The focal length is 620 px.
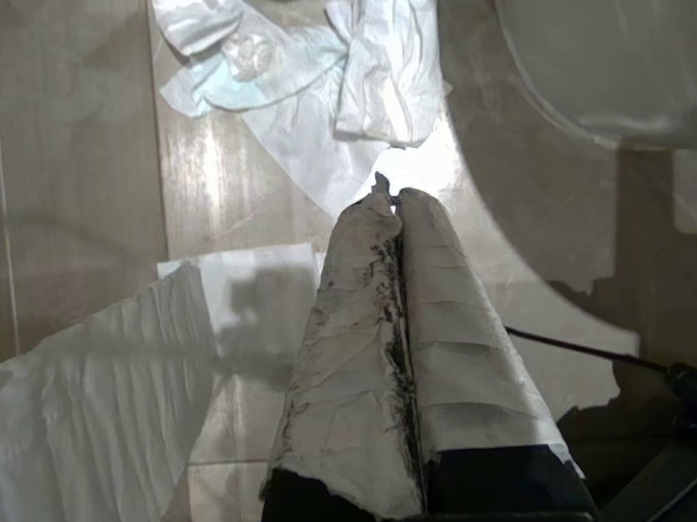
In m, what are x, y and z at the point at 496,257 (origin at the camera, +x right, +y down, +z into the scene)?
(0.154, -0.004, 0.650)

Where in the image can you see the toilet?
(674, 38)

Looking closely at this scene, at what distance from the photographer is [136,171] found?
0.56m

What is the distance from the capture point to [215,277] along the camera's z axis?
646mm

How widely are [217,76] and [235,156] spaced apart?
0.269ft

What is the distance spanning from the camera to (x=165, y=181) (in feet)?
2.10

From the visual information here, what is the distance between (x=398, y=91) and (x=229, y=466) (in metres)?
0.44

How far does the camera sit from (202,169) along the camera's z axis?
637 mm

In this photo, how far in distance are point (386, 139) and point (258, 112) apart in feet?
0.44

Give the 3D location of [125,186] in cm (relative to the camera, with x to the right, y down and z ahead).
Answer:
(-19.2, -6.4, 52.6)

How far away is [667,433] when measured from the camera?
26.14 inches

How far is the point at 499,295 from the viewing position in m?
0.65

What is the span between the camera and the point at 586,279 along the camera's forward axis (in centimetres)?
65.1

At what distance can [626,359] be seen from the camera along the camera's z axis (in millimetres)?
657

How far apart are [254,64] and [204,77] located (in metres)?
0.05
